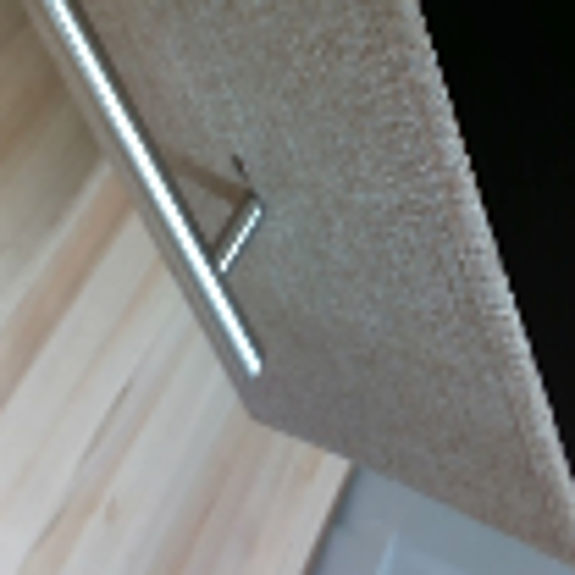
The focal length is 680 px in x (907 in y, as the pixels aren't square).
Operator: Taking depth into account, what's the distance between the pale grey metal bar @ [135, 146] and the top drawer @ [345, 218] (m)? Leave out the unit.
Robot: 0.069
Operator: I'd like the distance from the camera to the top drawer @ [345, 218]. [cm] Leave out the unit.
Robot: 21.7
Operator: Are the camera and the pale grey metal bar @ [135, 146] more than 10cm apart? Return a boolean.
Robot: true
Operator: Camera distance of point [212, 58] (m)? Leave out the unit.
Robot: 0.214
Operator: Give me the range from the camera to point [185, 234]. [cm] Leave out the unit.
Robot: 22.9
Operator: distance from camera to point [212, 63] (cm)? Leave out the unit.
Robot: 21.6
